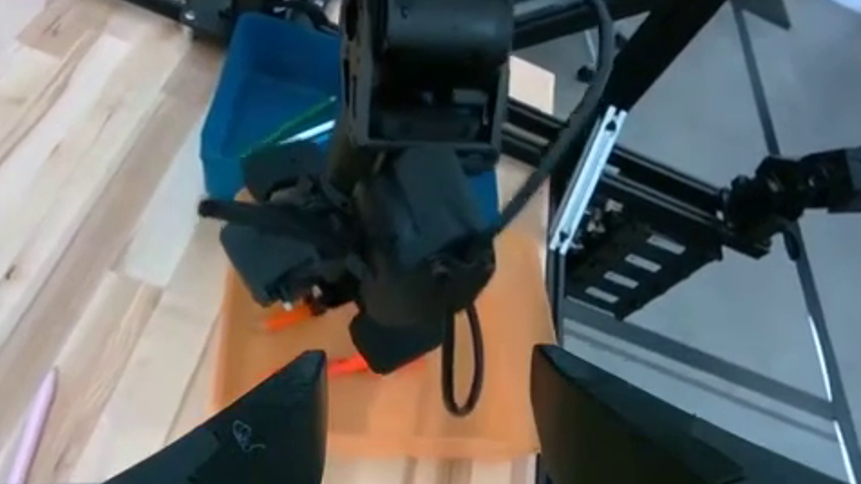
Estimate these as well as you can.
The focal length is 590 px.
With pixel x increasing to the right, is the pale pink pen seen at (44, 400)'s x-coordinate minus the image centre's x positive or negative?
negative
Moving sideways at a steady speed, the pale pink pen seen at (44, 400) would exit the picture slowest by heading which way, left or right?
right
